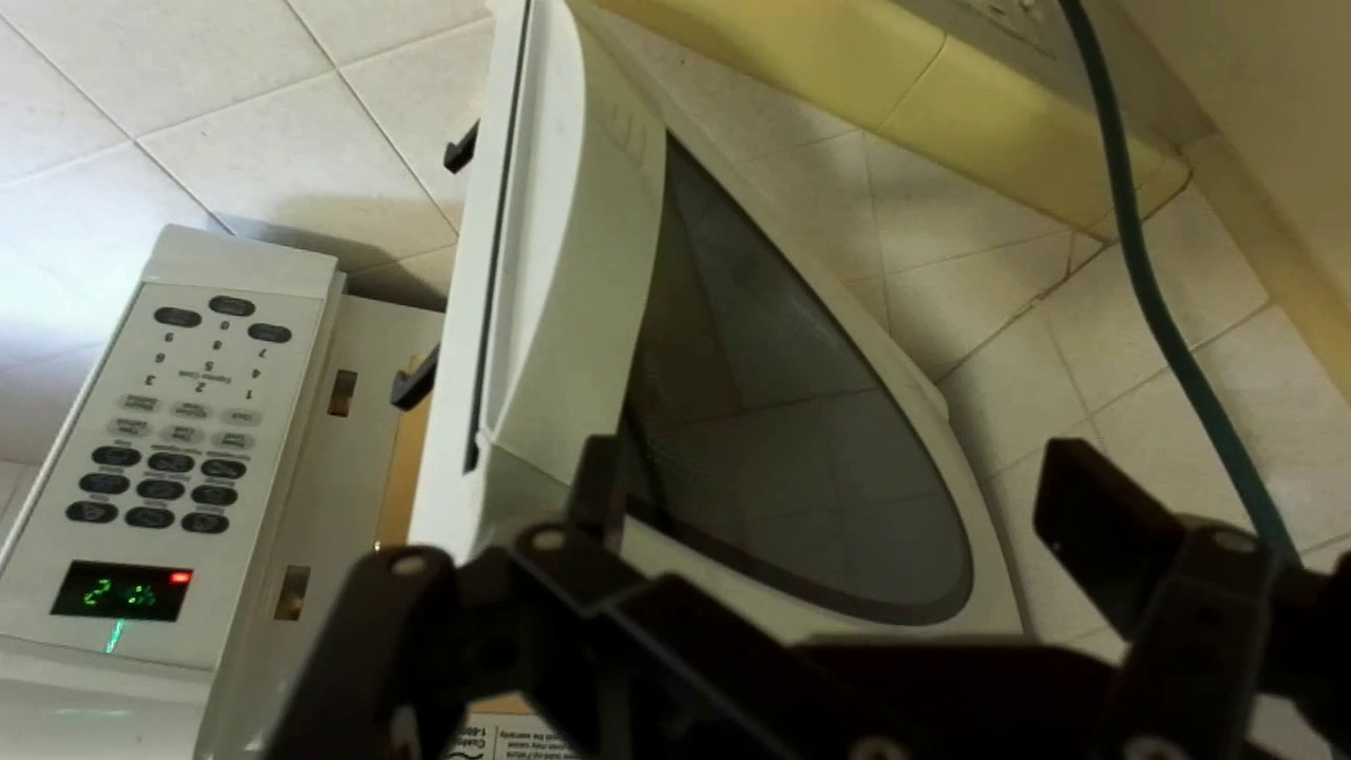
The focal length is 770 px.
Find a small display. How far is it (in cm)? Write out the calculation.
Pixel: (121, 594)
Endpoints: (119, 620), (122, 564)
Size in pixels = √((122 − 119)² + (620 − 564)²) = 56 px
Real size ≈ 2.0 cm
Depth = focal length × real size / size in pixels = 770 × 2.0 / 56 = 27.5 cm
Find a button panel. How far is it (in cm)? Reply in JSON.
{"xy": [174, 459], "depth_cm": 30.8}
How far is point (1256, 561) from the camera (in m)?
0.111
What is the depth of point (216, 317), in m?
0.351
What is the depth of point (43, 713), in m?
0.250
